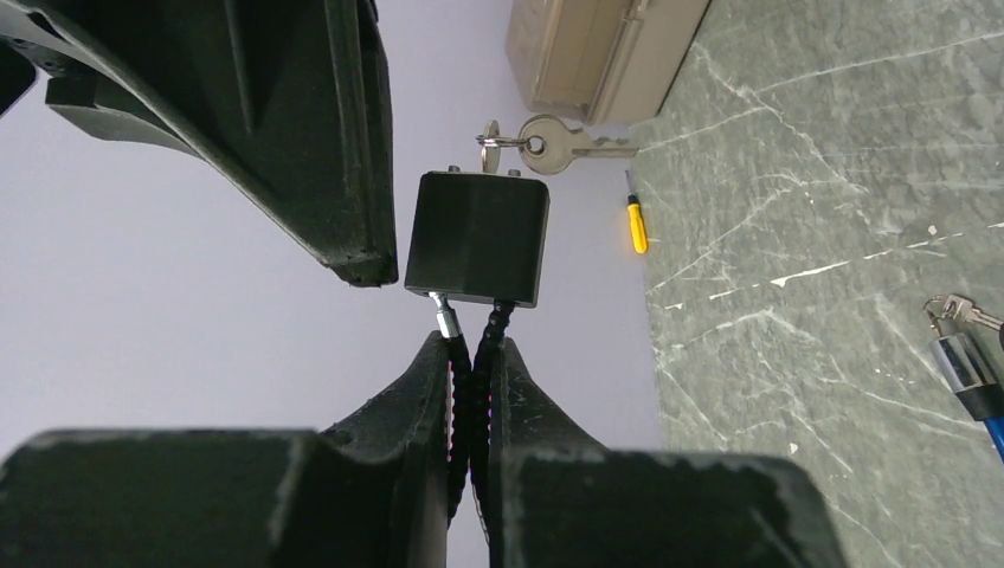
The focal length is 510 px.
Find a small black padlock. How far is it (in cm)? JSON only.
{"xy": [475, 255], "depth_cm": 12.6}
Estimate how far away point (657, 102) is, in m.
0.760
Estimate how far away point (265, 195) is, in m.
0.110
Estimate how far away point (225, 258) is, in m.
0.698
